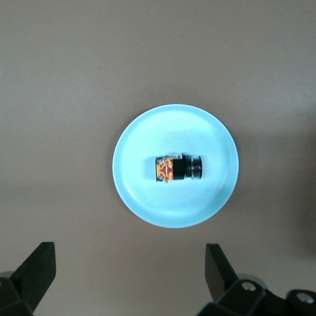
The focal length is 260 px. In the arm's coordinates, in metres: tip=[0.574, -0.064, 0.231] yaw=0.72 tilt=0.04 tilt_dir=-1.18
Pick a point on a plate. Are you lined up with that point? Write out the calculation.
Plate: pixel (147, 197)
Spot straight below the gripper: (141, 182)
Gap right in the image ≈ 0.009 m
Gap up in the image ≈ -0.025 m
Image right, in the arm's axes = (cos(yaw), sin(yaw)) = (cos(0.72), sin(0.72)) = (0.752, 0.659)
Image up, in the arm's axes = (-sin(yaw), cos(yaw)) = (-0.659, 0.752)
Move = gap right × image right + gap up × image up = 0.009 × (0.752, 0.659) + (-0.025) × (-0.659, 0.752) = (0.023, -0.013) m
Goal = tip + move = (0.574, -0.064) + (0.023, -0.013) = (0.597, -0.077) m
Distance to move = √(0.023² + (-0.013)²) = 0.026 m
Lined up (within 0.02 m)? 0.026 ≥ 0.02, so no
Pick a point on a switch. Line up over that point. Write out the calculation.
Switch: pixel (179, 168)
Spot straight below the gripper: (141, 182)
Gap right in the image ≈ 0.055 m
Gap up in the image ≈ 0.025 m
Image right, in the arm's axes = (cos(yaw), sin(yaw)) = (cos(0.72), sin(0.72)) = (0.752, 0.659)
Image up, in the arm's axes = (-sin(yaw), cos(yaw)) = (-0.659, 0.752)
Move = gap right × image right + gap up × image up = 0.055 × (0.752, 0.659) + 0.025 × (-0.659, 0.752) = (0.025, 0.055) m
Goal = tip + move = (0.574, -0.064) + (0.025, 0.055) = (0.599, -0.009) m
Distance to move = √(0.025² + 0.055²) = 0.060 m
Lined up to begin with (within 0.02 m)? 0.060 ≥ 0.02, so no
